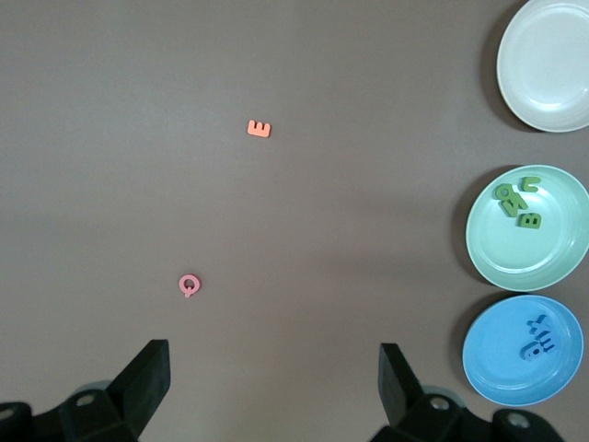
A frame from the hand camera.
The distance from the camera to the green plate at [543, 253] is 57.0 centimeters.
Measured from the camera, the surface at [212, 197] is 55.6 centimeters away.
Measured point to point, the green plate at [543, 253] and the blue plate at [502, 355] are 18.4 centimeters apart.
In the depth comparison of the blue plate at [502, 355] and the surface at [500, 16], the closer one is the surface at [500, 16].
The camera sees the surface at [503, 189] at a depth of 54.7 centimeters.
In this image, the depth of the surface at [114, 106] is roughly 53.0 centimeters.
